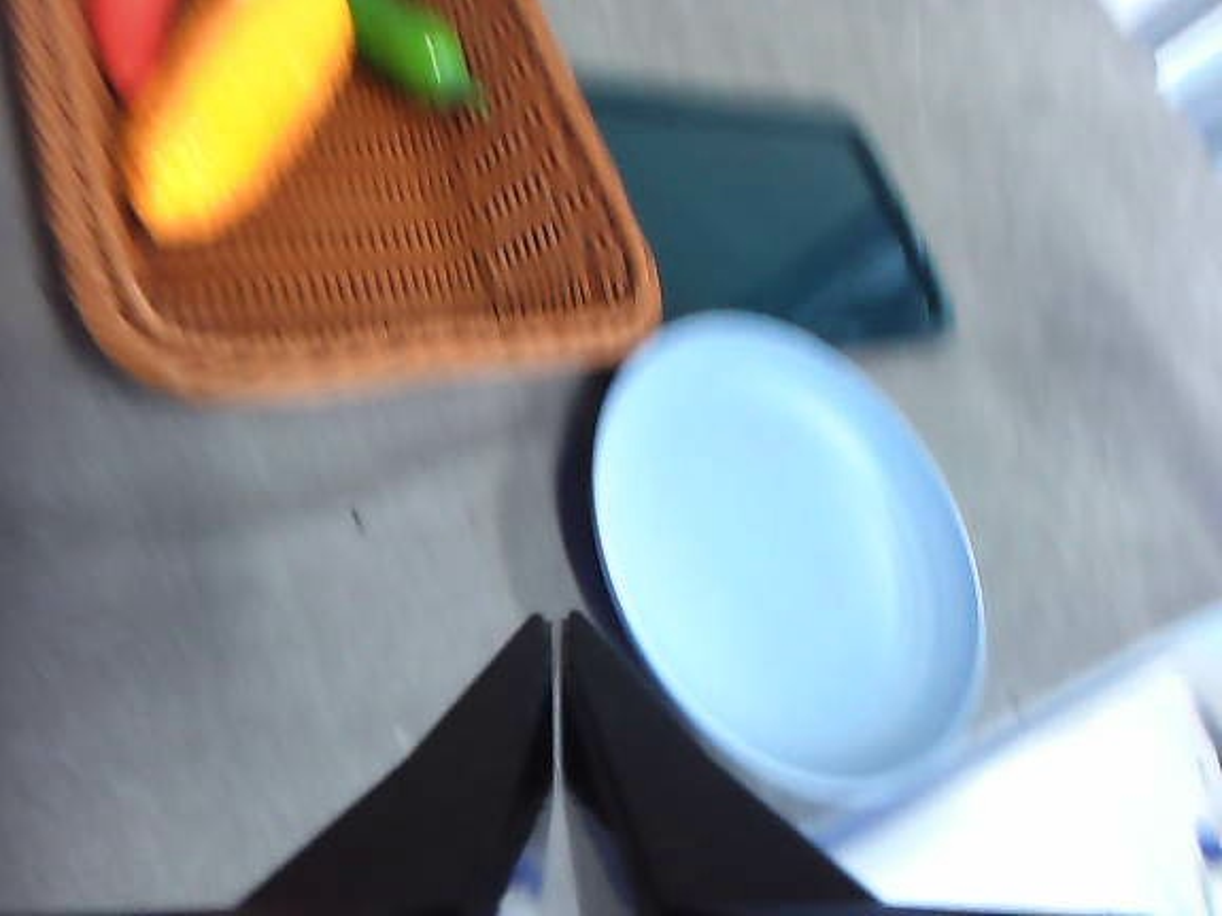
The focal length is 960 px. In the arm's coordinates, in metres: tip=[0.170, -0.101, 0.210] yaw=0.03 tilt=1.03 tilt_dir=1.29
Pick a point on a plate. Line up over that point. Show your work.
Plate: at (787, 545)
Where the gripper would land: (243, 869)
Offset right in the picture ≈ 0.208 m
Offset up in the picture ≈ 0.141 m
Picture right, in the arm's axes = (cos(yaw), sin(yaw)) = (cos(0.03), sin(0.03)) = (1.000, 0.030)
Picture up, in the arm's axes = (-sin(yaw), cos(yaw)) = (-0.030, 1.000)
Move = offset right * picture right + offset up * picture up = 0.208 * (1.000, 0.030) + 0.141 * (-0.030, 1.000) = (0.204, 0.147) m
New position = tip + move = (0.170, -0.101) + (0.204, 0.147) = (0.374, 0.046) m
Length of the move = sqrt(0.204^2 + 0.147^2) = 0.251 m
Already lined up (within 0.02 m)? 0.251 >= 0.02, so no
